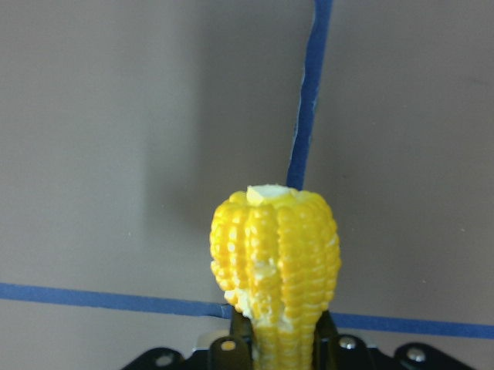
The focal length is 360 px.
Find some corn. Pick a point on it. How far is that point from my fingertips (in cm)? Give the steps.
Where the fingertips would meet: at (276, 314), depth ≈ 16.0 cm
Corn: at (273, 238), depth ≈ 12.4 cm
Ahead = object depth − fingertip depth = 12.4 − 16.0 = -3.6 cm
Right of the fingertips ≈ -0.4 cm
Down from the fingertips ≈ -3.9 cm
Distance = √(ahead² + right² + down²) = √((-3.6)² + (-0.4)² + (-3.9)²) = 5.3 cm
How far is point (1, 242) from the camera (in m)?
0.200
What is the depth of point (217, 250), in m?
0.131
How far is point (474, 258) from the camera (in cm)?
21.8
